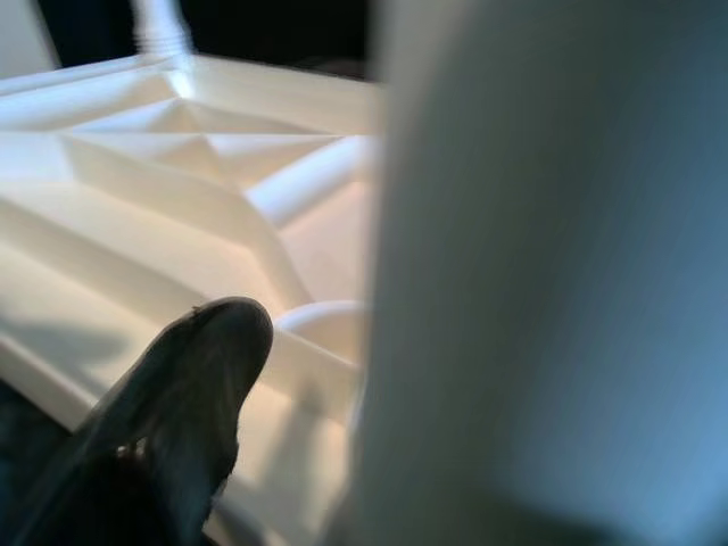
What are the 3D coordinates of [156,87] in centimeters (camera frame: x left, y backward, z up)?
(19.4, -42.8, 16.7)

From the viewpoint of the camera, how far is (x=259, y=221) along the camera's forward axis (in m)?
0.226

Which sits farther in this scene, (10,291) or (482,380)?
(10,291)

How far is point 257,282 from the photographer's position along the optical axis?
0.660 ft

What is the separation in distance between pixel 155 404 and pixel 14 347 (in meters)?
0.119

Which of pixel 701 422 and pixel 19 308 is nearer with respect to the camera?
pixel 701 422

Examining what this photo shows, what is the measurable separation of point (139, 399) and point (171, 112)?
1.146 ft

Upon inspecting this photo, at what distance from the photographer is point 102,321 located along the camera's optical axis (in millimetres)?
168

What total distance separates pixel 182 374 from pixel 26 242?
19.1 centimetres

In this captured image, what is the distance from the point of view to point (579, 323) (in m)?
0.066

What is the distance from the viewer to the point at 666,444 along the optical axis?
6.4 centimetres

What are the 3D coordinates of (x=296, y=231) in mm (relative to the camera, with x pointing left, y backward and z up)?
(35, -237, 18)

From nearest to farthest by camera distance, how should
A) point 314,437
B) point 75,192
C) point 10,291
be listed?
point 314,437, point 10,291, point 75,192

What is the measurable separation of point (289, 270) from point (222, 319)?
11.5cm

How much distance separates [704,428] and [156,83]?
1.578 ft

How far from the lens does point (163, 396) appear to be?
6.2 centimetres

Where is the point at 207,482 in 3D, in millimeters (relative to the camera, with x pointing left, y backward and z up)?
(23, -68, -32)

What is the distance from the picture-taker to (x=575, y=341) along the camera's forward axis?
66 mm

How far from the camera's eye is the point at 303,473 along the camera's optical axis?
11.6 cm

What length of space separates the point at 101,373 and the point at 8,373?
0.102 ft

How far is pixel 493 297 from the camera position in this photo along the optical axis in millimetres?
73

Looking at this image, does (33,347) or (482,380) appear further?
(33,347)

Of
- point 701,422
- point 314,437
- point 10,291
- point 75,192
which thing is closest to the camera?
point 701,422
